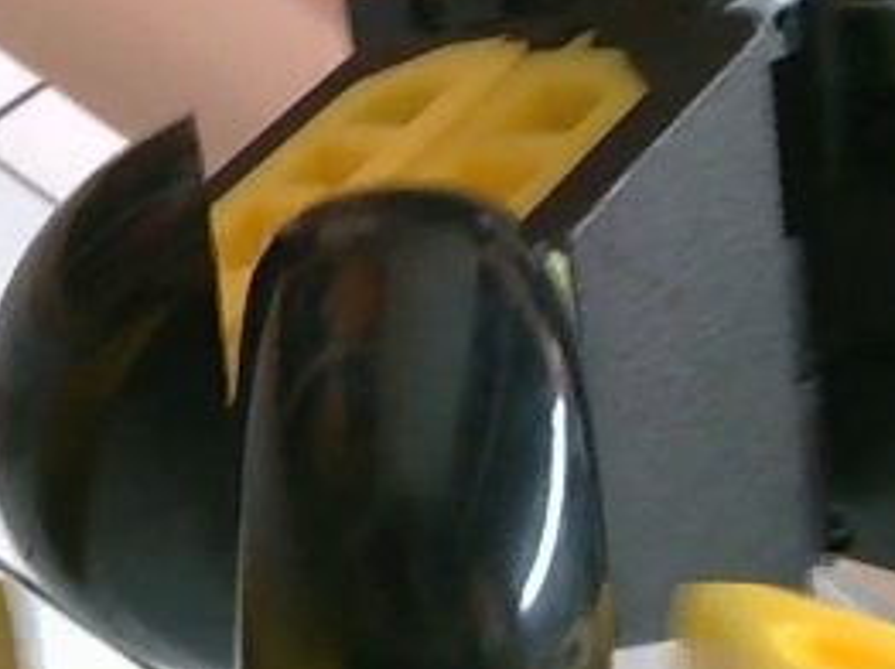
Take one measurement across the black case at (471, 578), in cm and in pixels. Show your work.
Real span ≈ 1.9 cm
Opposite edges: (237, 578), (606, 578)
Span in pixels = 606 - 237 = 369 px
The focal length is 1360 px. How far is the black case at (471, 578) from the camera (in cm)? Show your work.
Distance from the camera = focal length * real span / span in pixels = 1360 * 1.9 / 369 = 7.0 cm
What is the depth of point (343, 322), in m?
0.072
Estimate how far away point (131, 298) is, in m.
0.085
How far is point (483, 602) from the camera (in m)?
0.063
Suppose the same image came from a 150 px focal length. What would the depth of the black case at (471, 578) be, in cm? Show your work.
Distance from the camera = focal length * real span / span in pixels = 150 * 1.9 / 369 = 0.8 cm
